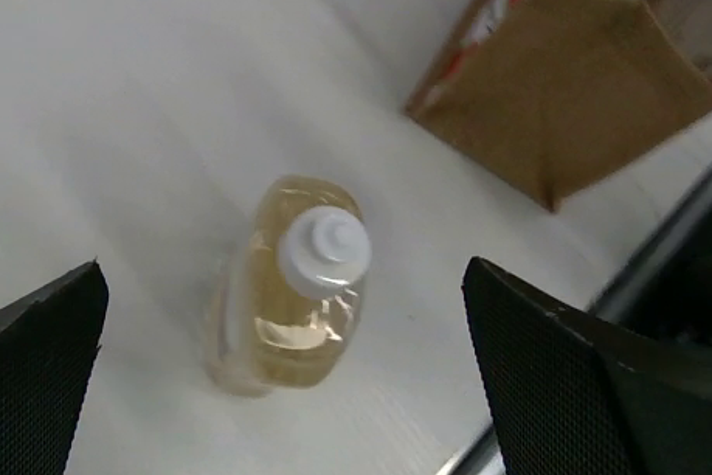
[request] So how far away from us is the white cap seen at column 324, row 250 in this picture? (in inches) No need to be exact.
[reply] 8
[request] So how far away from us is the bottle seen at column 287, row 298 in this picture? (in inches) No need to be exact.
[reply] 9
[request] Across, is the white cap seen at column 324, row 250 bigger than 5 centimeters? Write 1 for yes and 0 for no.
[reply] 0
